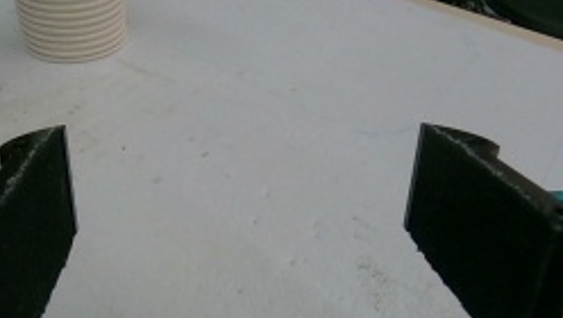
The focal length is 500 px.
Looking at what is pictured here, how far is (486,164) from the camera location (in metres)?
0.09

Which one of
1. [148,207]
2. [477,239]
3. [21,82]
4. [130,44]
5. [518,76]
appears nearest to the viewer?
[477,239]

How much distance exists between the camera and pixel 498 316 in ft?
0.29

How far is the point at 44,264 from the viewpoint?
0.09 metres

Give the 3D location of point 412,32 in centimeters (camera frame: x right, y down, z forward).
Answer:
(9.9, -9.7, 40.8)

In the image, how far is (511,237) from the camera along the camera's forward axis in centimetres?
8.6

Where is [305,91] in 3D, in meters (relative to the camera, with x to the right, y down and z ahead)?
(0.014, -0.042, 0.324)

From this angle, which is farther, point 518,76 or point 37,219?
point 518,76

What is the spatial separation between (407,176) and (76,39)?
0.22 meters

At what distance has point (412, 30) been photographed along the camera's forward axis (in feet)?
1.35

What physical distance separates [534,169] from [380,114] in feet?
0.29

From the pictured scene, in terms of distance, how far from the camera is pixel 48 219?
3.70 inches

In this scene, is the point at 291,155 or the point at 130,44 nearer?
the point at 291,155

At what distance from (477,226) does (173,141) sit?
0.20 m

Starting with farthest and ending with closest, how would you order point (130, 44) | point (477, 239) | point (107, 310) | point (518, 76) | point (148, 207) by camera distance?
point (518, 76) → point (130, 44) → point (148, 207) → point (107, 310) → point (477, 239)

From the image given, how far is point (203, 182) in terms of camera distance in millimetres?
248

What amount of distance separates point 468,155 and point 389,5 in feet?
1.23

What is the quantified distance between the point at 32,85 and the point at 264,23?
0.600ft

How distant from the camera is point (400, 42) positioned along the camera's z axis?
1.295 feet

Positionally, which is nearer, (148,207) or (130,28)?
(148,207)

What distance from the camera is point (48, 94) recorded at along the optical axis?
287mm

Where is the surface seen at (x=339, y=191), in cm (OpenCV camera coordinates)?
(2.8, 1.7, 25.7)

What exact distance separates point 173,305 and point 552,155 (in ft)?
0.77
